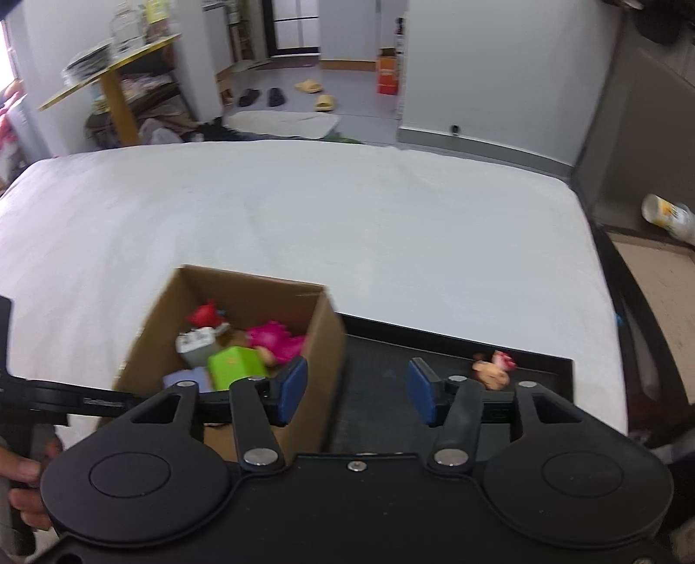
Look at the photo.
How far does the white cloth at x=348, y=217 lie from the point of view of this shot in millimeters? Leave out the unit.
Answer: 445
